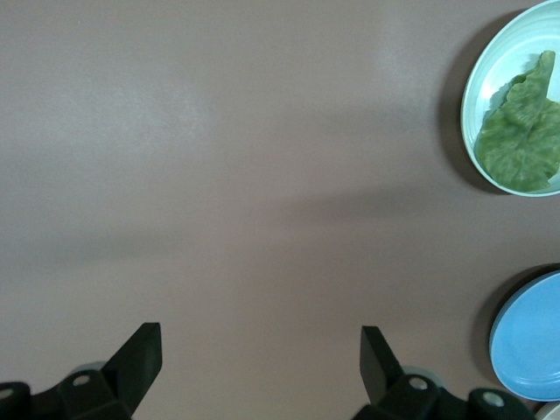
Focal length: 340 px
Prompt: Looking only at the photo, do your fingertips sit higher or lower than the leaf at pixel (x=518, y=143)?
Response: lower

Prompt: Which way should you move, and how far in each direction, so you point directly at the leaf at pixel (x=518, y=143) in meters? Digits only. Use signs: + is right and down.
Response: [0.272, -0.121]

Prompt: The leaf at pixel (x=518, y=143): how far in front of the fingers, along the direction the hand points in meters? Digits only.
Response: 0.221

